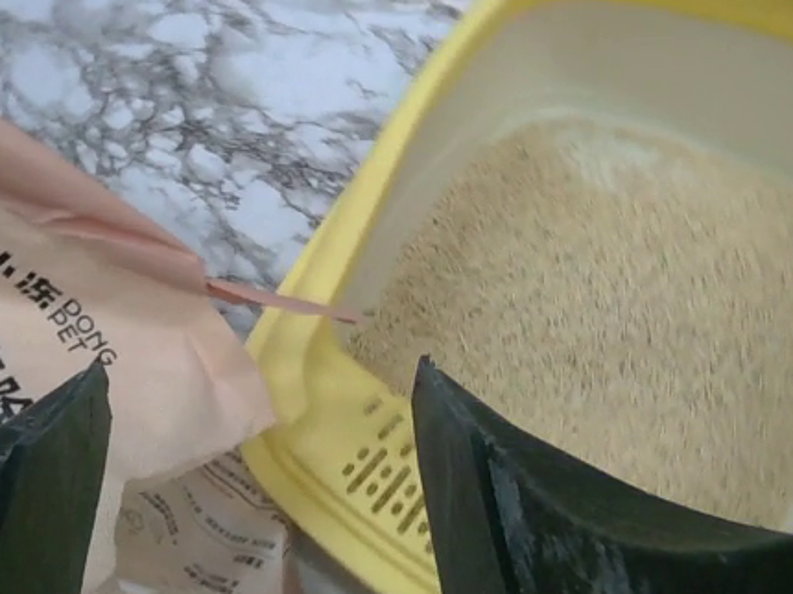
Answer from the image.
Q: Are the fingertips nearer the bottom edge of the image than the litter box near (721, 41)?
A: yes
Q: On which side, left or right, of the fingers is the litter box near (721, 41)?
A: right
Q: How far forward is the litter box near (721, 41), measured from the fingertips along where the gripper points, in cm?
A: 28.7
